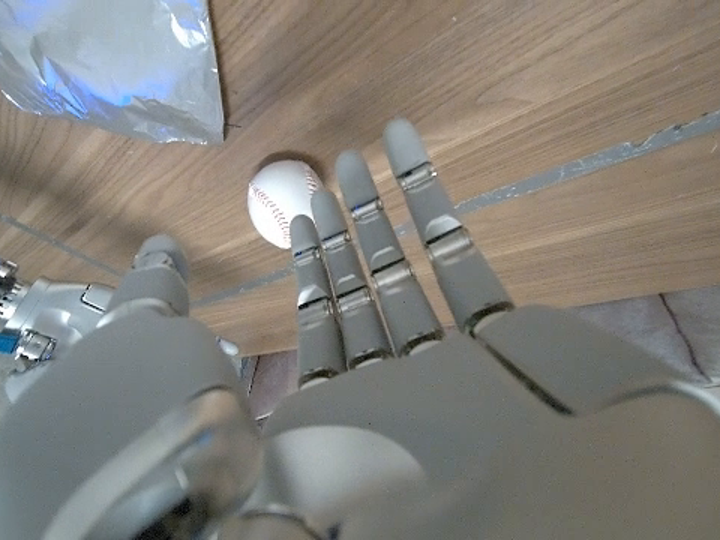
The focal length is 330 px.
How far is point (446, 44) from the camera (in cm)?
21.8
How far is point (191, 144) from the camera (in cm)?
31.1
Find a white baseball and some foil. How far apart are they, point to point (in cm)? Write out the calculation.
White baseball: pixel (282, 186), depth: about 27.2 cm
Foil: pixel (105, 62), depth: about 24.4 cm
Offset in the image plane: about 14.7 cm
Depth offset = 27.2 - 24.4 = 2.8 cm
Distance = sqrt(offset in the image plane^2 + depth offset^2) = sqrt(14.7^2 + 2.8^2) = 15.0 cm
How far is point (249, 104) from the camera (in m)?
0.270
